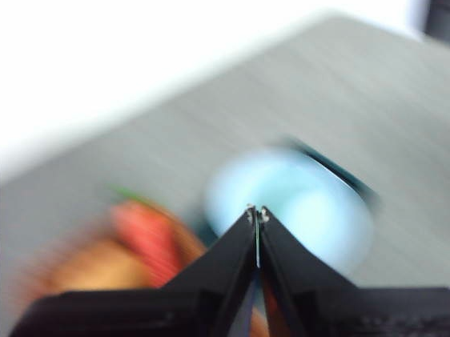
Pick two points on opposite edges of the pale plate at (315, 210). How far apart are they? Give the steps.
Physical span ≈ 26.2 cm
Edges: (212, 179), (372, 227)
Span in pixels = sqrt((372 - 212)^2 + (227 - 179)^2) = 167 px
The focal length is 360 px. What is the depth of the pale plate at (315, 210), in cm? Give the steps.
Depth = focal length * physical span / span in pixels = 360 * 26.2 / 167 = 56.5 cm
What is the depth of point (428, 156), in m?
0.634
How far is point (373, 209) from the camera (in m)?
0.555
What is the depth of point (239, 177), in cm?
60.8
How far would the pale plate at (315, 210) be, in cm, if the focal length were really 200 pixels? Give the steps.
Depth = focal length * physical span / span in pixels = 200 * 26.2 / 167 = 31.4 cm
